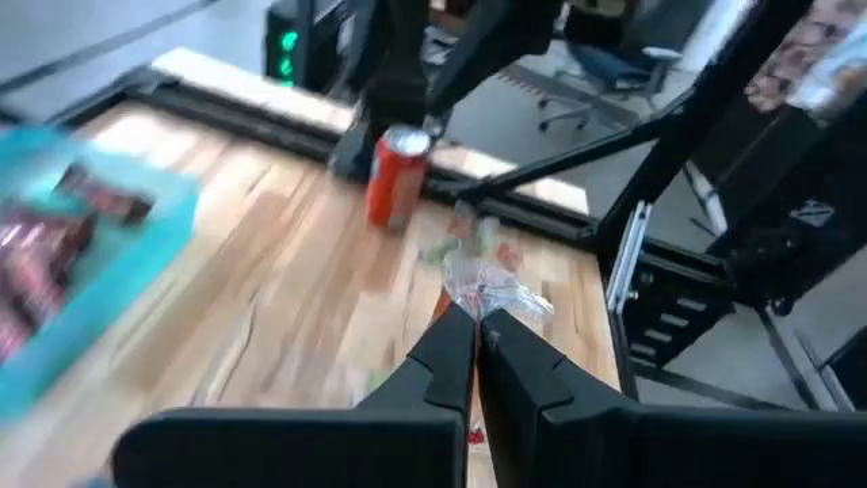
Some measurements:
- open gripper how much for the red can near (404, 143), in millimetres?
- 62 millimetres.
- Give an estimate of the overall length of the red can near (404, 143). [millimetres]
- 131 millimetres.
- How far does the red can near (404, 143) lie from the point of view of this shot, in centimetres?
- 51.8 centimetres.
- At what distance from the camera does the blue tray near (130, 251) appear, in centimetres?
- 38.1 centimetres.
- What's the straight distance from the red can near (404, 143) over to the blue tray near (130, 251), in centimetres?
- 29.6 centimetres.
